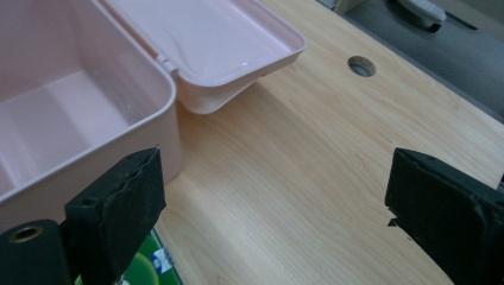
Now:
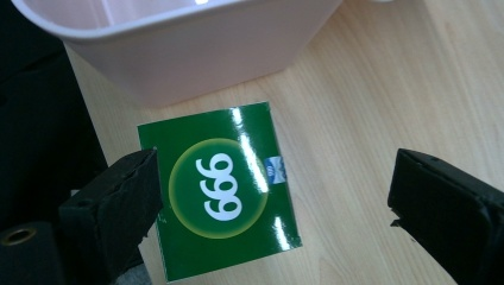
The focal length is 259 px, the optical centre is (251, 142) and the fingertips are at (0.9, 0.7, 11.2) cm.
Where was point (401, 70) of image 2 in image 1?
[271, 142]
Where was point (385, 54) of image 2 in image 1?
[255, 135]
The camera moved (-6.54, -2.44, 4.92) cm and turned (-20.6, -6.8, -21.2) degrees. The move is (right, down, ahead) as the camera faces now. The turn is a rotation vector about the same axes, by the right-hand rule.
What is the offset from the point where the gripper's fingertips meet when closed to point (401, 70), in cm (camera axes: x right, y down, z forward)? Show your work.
Match in image 1: (271, 142)
Lens distortion: small
Without the rotation = (271, 142) rotated by (20.6, 6.8, 21.2) degrees = (321, 60)
Shift in x = 321 − 401 = -80 px
Pixels from centre = 321 − 251 = 70 px
Depth = (focal length × move right − pixels from centre × move ahead) ÷ shift = (259 × (-6.54) − 70 × 4.92) ÷ (-80) = (-1693.86 − 344.4) ÷ (-80) = -2038.26 ÷ (-80) = 25.5 cm
Right of the camera = (x − centre x) × depth ÷ focal length = (401 − 251) × 25.5 ÷ 259 = 14.8 cm
Down from the camera = (y − centre y) × depth ÷ focal length = (70 − 142) × 25.5 ÷ 259 = -7.1 cm
From the fingertips = (right, down, depth) − fingertips = (14.8, -7.1, 25.5) − (0.9, 0.7, 11.2) = (13.9, -7.8, 14.3) cm
Between the fingers? no
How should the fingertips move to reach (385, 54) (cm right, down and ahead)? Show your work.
Match in image 1: (255, 135)
Lens distortion: small
Without the rotation = (255, 135) rotated by (20.6, 6.8, 21.2) degrees = (308, 46)
Shift in x = 308 − 385 = -77 px
Pixels from centre = 308 − 251 = 57 px
Depth = (focal length × move right − pixels from centre × move ahead) ÷ shift = (259 × (-6.54) − 57 × 4.92) ÷ (-77) = (-1693.86 − 280.44) ÷ (-77) = -1974.3 ÷ (-77) = 25.6 cm
Right of the camera ≈ 13.4 cm
Down from the camera ≈ -8.8 cm
From the fingertips = (right, down, depth) − fingertips = (13.4, -8.8, 25.6) − (0.9, 0.7, 11.2) = (12.5, -9.5, 14.4) cm
Between the fingers? no
